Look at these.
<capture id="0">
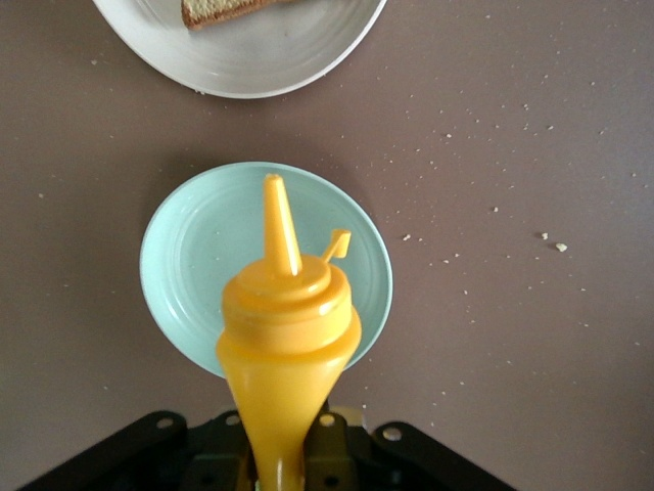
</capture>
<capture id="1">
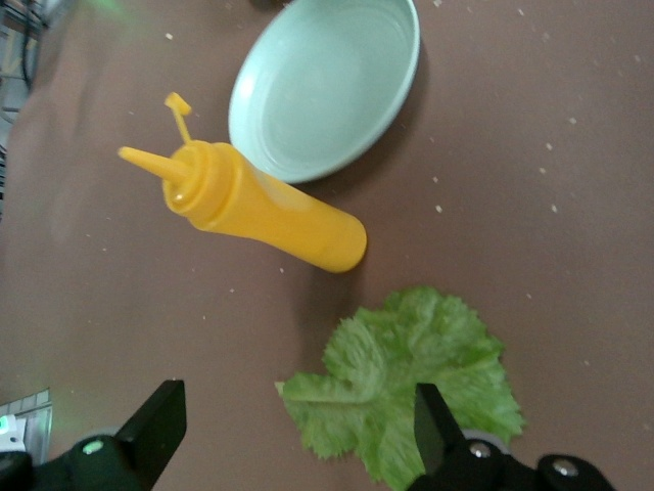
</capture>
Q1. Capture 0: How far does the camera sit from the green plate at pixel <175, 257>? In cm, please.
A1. 32.2

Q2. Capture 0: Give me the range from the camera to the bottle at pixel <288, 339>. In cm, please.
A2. 10.4

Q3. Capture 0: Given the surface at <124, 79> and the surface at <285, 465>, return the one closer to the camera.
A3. surface at <285, 465>

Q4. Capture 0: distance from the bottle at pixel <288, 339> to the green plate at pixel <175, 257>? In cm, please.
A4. 24.7

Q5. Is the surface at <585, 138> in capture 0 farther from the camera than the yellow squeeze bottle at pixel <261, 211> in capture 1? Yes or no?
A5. Yes

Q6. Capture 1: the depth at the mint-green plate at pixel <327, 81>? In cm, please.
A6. 36.2

